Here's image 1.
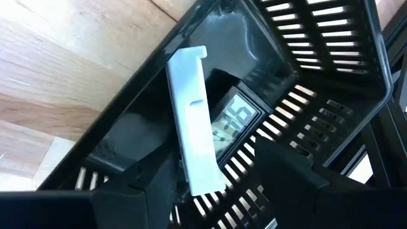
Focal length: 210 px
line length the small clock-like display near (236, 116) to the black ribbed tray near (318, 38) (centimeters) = 6.4
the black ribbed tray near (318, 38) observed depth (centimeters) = 11.3
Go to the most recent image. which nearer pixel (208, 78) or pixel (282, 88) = pixel (208, 78)
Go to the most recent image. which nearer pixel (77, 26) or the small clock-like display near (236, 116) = pixel (77, 26)
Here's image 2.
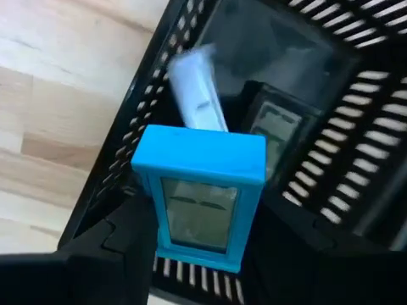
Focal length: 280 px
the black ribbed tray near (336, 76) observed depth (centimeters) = 15.7
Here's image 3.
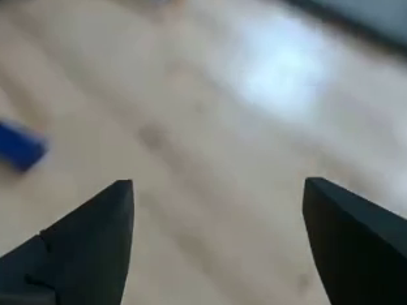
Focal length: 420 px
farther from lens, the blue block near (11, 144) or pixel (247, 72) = pixel (247, 72)
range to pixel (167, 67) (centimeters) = 51.5
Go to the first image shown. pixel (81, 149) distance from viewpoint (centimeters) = 8.3
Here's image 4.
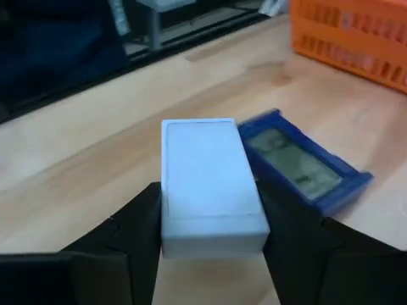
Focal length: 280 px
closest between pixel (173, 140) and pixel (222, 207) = pixel (222, 207)
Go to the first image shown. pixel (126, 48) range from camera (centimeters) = 10.5
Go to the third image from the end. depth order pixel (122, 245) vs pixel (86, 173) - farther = pixel (86, 173)
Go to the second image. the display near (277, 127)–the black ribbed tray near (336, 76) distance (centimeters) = 4.2
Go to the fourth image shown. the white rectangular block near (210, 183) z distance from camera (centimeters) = 9.8
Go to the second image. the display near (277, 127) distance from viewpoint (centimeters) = 15.8
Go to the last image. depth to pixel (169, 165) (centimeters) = 10.4
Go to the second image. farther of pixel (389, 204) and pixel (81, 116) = pixel (81, 116)
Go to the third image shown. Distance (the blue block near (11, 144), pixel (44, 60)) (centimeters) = 15.5
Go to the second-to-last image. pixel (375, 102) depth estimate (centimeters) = 51.7
